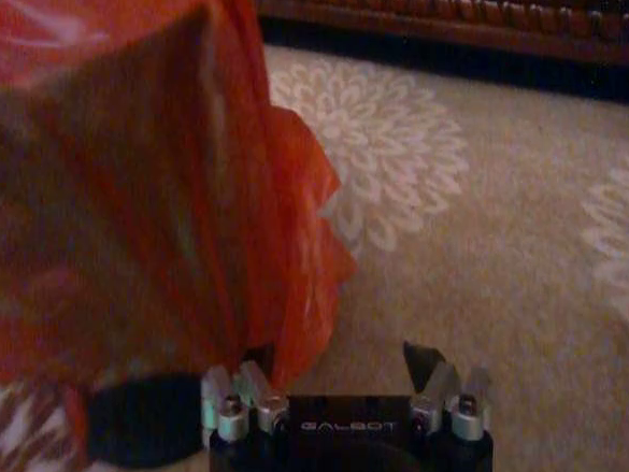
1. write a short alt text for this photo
gripper beside a red plastic bag on a carpet
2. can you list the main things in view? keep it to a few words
red plastic bag, floral carpet, robot gripper, dark wooden furniture
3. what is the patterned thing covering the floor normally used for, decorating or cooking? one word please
decorating
4. What depth would a depth sensor at the camera report for point x=371, y=380? Report lengths in m. No need to be exact.
0.35
5. Which is nearer in depth, point x=508, y=0 or the point near x=133, y=419?
point near x=133, y=419
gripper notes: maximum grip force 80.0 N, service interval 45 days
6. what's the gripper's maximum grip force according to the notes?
the gripper's maximum grip force is 80.0 N.
